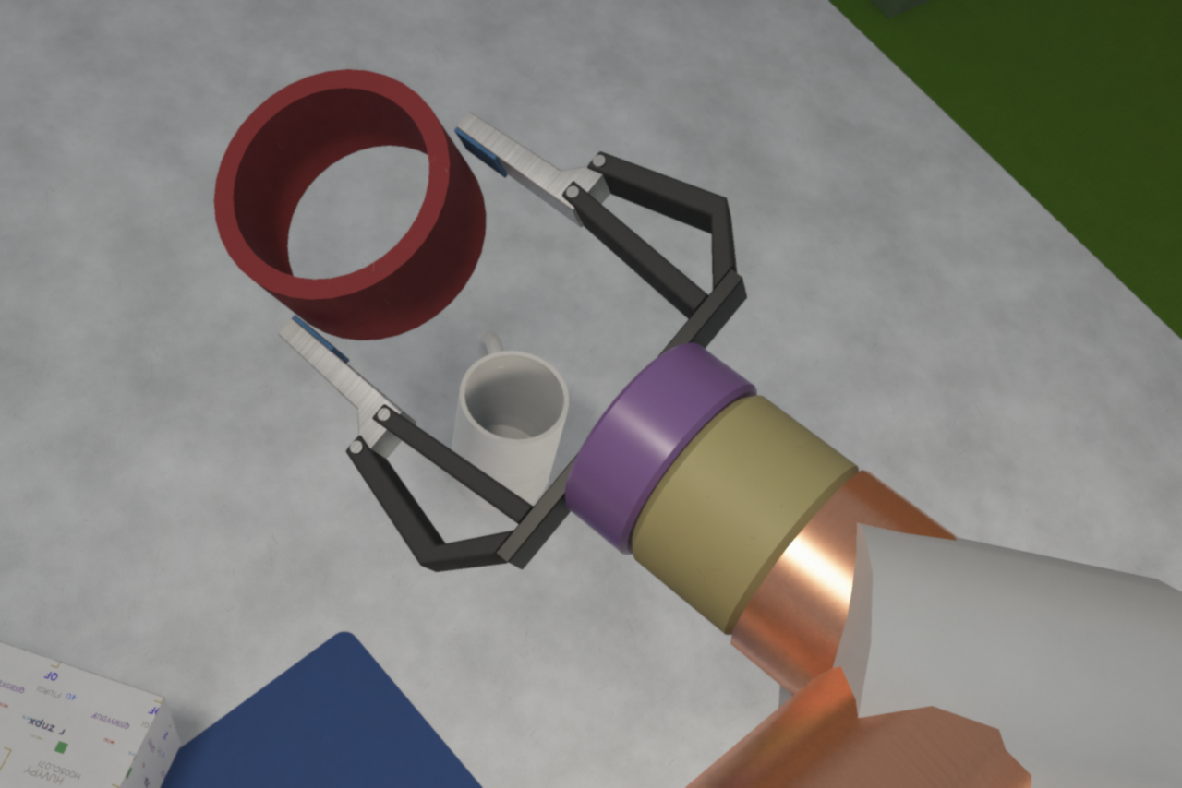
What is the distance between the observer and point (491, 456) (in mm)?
758

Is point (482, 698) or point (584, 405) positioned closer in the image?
point (482, 698)

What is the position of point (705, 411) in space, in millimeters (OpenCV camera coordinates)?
(36, 5, 404)

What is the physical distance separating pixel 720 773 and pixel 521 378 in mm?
476

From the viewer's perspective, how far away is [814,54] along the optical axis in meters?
1.102

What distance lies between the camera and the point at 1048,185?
2.181 meters

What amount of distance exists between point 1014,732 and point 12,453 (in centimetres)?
64.4

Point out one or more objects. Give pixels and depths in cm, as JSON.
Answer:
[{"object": "mug", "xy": [509, 411], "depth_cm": 83.1}]

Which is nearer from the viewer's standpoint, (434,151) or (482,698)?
(434,151)

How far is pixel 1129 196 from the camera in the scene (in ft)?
7.216

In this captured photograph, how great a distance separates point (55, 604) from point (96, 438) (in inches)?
4.41

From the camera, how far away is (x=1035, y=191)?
7.112 ft

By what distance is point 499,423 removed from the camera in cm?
84.4

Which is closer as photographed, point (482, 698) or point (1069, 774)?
point (1069, 774)

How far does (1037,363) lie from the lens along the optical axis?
0.955 meters

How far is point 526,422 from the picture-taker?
83.4 centimetres

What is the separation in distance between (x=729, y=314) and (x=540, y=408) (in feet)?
1.216

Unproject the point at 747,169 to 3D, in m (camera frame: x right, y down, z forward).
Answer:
(0.125, -0.179, 1.015)
